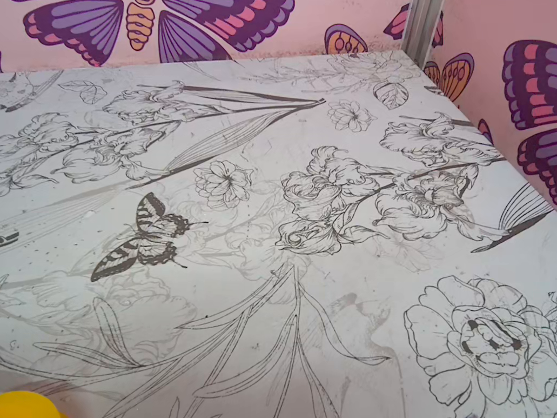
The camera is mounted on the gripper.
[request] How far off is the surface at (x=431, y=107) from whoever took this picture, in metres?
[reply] 0.443 m.
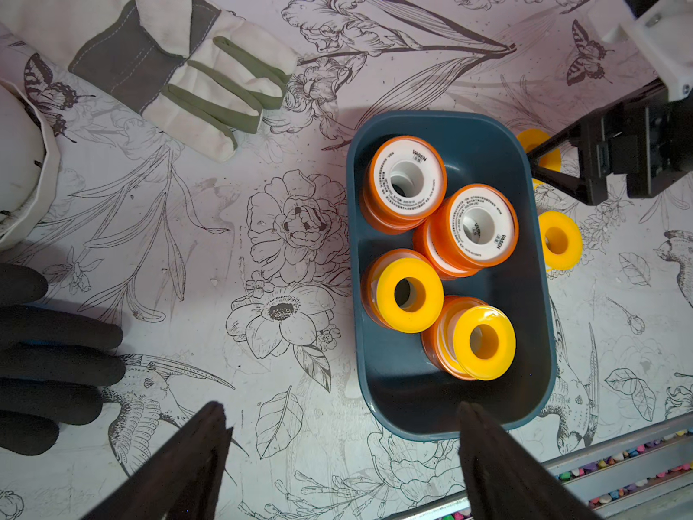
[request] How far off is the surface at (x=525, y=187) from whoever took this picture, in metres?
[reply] 0.261 m.
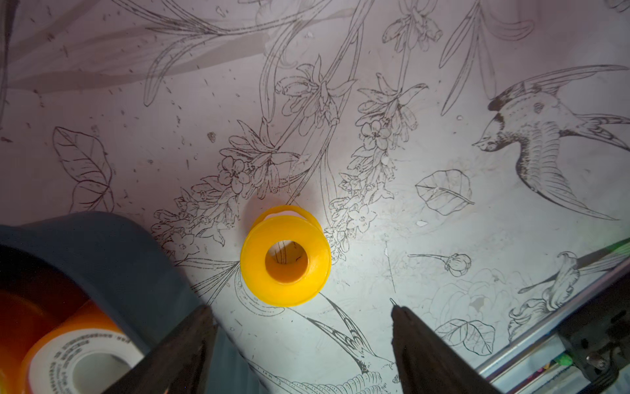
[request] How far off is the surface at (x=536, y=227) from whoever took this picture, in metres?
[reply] 0.180 m.
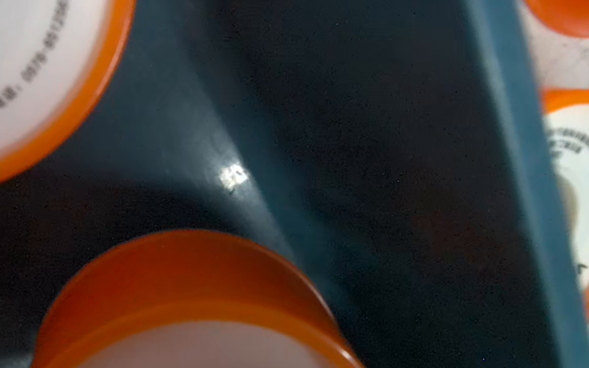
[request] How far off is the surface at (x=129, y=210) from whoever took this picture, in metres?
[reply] 0.100 m.
